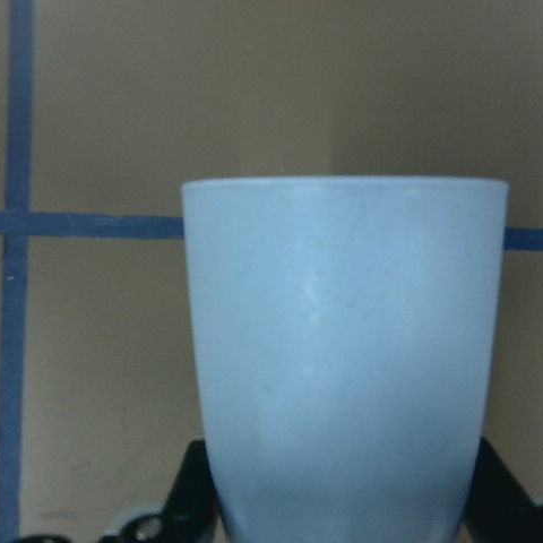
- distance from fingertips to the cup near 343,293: 82 mm
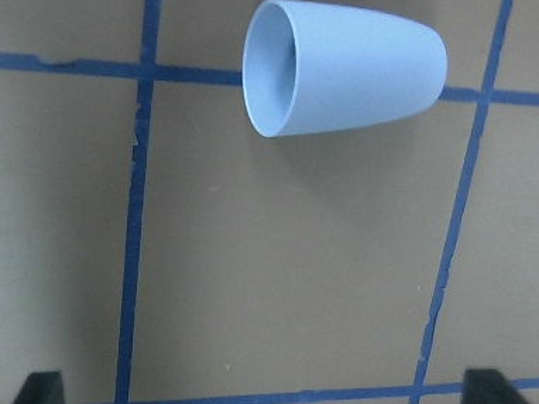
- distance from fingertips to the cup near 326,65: 234 mm
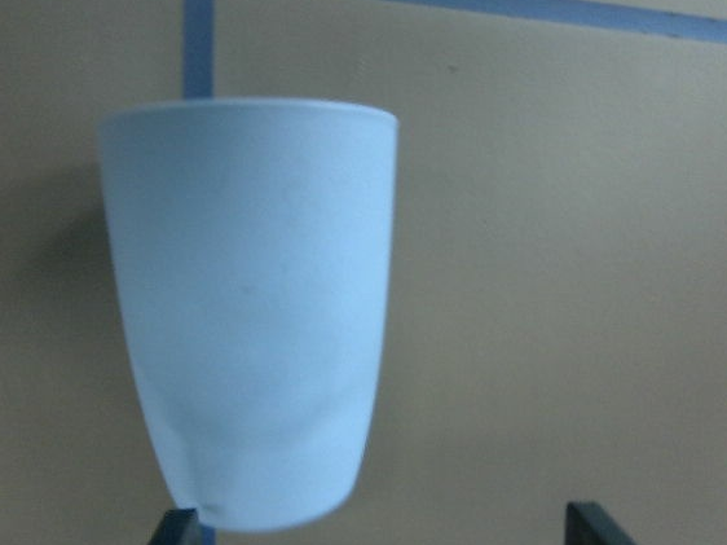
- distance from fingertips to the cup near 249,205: 89 mm
